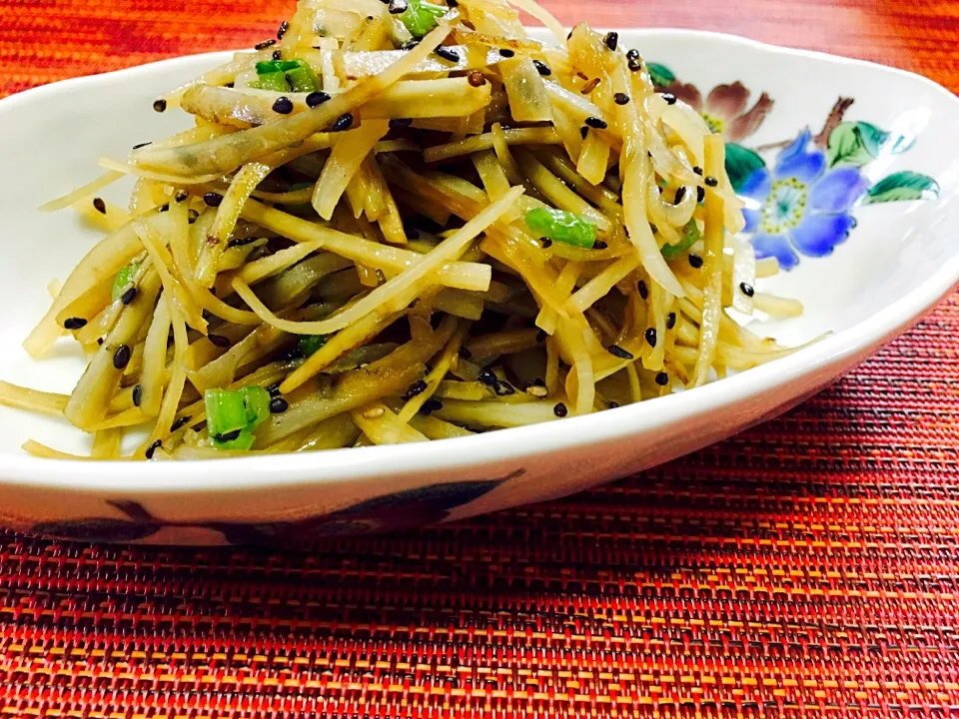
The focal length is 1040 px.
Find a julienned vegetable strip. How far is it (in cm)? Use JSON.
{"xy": [712, 263], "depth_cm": 14.6}
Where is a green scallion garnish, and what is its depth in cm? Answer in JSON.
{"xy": [235, 415], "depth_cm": 12.4}
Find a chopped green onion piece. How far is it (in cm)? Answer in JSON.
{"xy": [562, 227], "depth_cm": 12.7}
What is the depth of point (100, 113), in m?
0.16
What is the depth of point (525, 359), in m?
0.14
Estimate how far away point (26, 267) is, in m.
0.16
